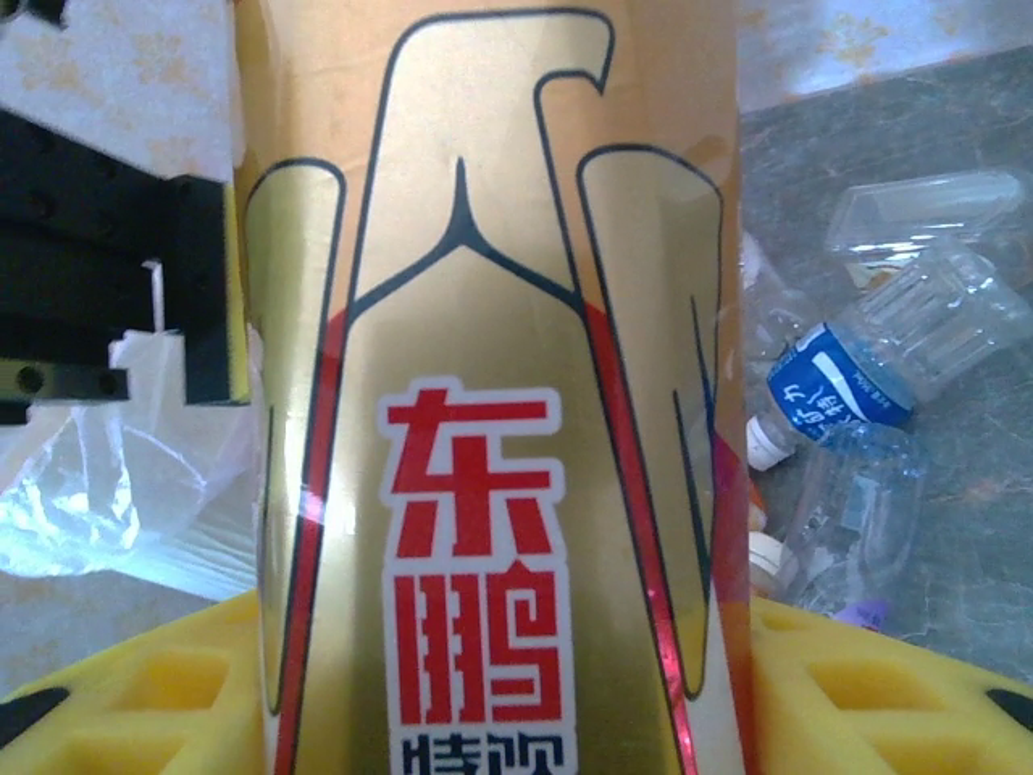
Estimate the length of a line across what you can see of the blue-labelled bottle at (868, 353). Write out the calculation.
True span ≈ 6.5 cm
Endpoints: (841, 313), (910, 414)
Span in the image = sqrt((910 - 841)^2 + (414 - 313)^2) = 122 px
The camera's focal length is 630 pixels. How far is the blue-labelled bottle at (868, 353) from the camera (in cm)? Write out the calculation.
Distance = focal length * true span / span in the image = 630 * 6.5 / 122 = 33.6 cm
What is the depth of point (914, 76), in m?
0.501
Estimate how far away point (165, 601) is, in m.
0.696
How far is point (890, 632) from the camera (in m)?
0.306
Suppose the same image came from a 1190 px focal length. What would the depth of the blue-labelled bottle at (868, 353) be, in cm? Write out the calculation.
Distance = focal length * true span / span in the image = 1190 * 6.5 / 122 = 63.4 cm
